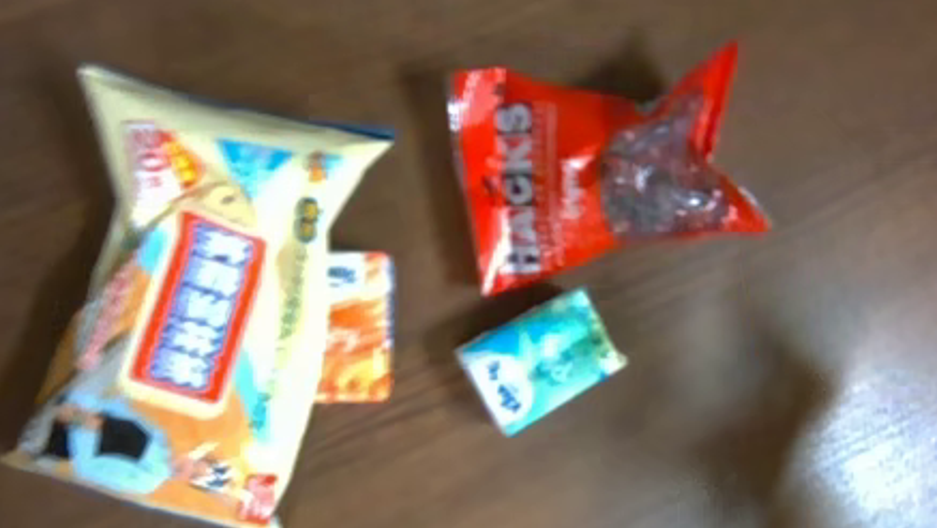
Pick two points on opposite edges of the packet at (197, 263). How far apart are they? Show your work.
Actual size ≈ 18.8 cm
Edges: (141, 502), (234, 107)
Apparent size = √((234 − 141)² + (502 − 107)²) = 406 px
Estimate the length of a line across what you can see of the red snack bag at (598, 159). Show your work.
Actual size ≈ 13.5 cm
Edges: (463, 185), (714, 138)
Apparent size = √((714 − 463)² + (185 − 138)²) = 255 px
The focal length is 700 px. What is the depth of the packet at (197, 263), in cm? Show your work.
Depth = focal length × actual size ÷ apparent size = 700 × 18.8 ÷ 406 = 32.4 cm
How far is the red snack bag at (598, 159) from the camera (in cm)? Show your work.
Depth = focal length × actual size ÷ apparent size = 700 × 13.5 ÷ 255 = 37.1 cm
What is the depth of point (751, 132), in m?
0.411
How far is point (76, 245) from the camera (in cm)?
34.7
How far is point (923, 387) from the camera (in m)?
0.439
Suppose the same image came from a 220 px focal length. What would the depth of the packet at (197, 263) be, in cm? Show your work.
Depth = focal length × actual size ÷ apparent size = 220 × 18.8 ÷ 406 = 10.2 cm
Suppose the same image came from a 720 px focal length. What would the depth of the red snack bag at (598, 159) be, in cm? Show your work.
Depth = focal length × actual size ÷ apparent size = 720 × 13.5 ÷ 255 = 38.1 cm
